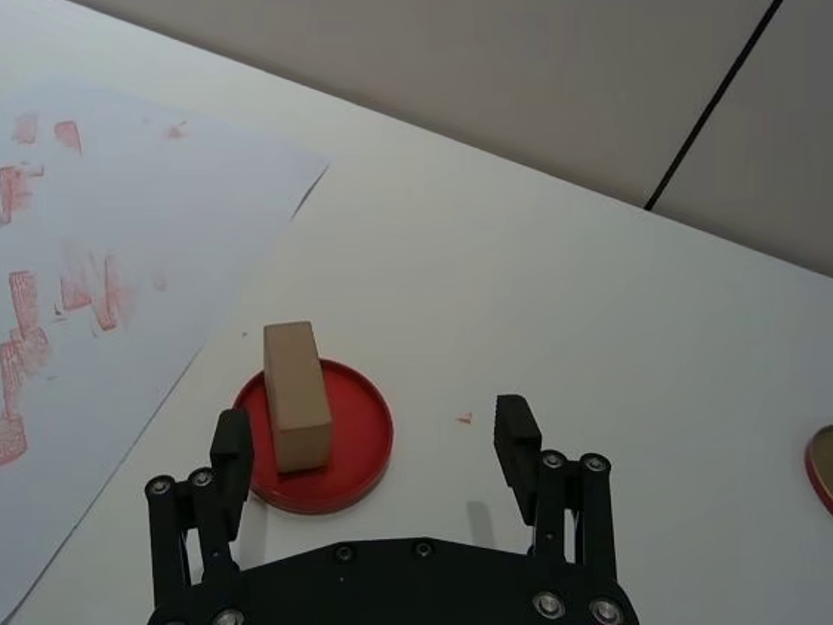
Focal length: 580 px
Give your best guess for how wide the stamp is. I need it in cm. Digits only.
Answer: 2.1
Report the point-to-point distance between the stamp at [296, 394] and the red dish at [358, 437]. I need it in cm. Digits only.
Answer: 4.5
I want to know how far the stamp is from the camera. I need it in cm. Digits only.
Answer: 20.4
